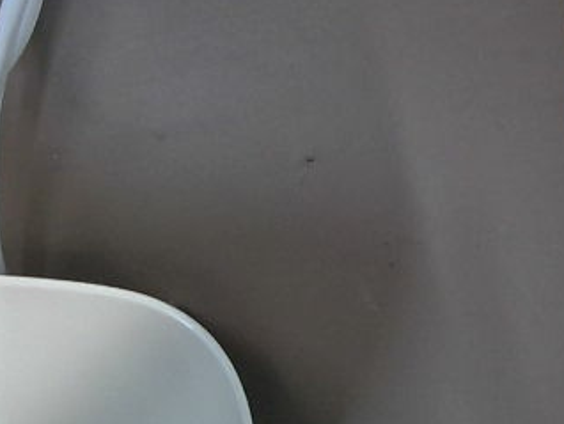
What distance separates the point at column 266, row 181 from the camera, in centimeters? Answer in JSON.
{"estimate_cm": 27.6}
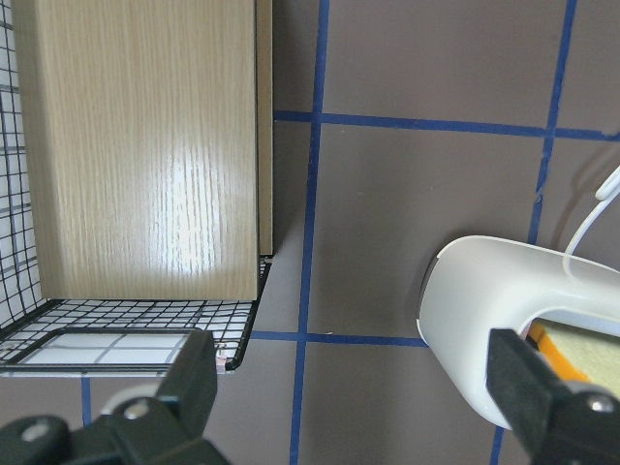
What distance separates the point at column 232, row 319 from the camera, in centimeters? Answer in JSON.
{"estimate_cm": 37.4}
